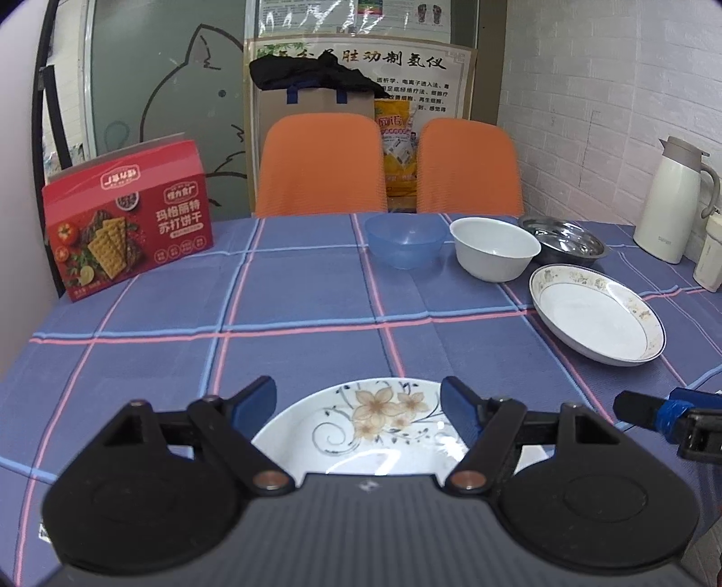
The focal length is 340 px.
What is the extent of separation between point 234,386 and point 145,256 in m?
0.259

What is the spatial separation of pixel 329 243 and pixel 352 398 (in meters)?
0.288

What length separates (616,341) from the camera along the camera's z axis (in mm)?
295

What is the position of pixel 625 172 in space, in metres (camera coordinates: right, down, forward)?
(0.695, -0.349, 0.680)

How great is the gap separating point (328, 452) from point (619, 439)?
6.48 inches

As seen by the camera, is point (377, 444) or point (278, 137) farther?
point (278, 137)

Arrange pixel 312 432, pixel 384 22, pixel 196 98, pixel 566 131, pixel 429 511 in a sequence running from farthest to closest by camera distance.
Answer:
1. pixel 196 98
2. pixel 384 22
3. pixel 566 131
4. pixel 312 432
5. pixel 429 511

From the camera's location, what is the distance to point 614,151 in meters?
0.700

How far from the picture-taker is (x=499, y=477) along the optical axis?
6.3 cm

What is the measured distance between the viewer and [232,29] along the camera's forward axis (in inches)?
37.62

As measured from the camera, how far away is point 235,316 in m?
0.312

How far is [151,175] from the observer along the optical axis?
1.104 ft

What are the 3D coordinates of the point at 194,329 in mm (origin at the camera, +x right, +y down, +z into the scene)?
(-171, 29, 291)

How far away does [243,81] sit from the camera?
1.107m

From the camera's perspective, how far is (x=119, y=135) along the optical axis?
1.094 m

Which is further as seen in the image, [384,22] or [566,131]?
[384,22]

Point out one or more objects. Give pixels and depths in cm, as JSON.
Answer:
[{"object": "checked tablecloth", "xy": [316, 316], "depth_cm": 31.8}]

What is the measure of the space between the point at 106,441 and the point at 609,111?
1131mm
